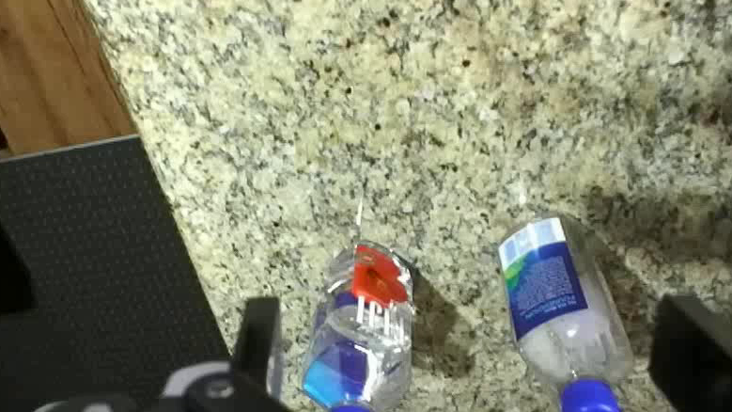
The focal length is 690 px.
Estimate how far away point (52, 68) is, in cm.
139.5
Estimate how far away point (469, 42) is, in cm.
45.0
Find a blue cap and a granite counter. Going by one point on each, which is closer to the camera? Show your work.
Blue cap: pixel (590, 408), depth ~ 37.7 cm
Granite counter: pixel (397, 57), depth ~ 46.0 cm
Comparison: 37.7 < 46.0
Closer to the camera: blue cap
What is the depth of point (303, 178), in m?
0.52
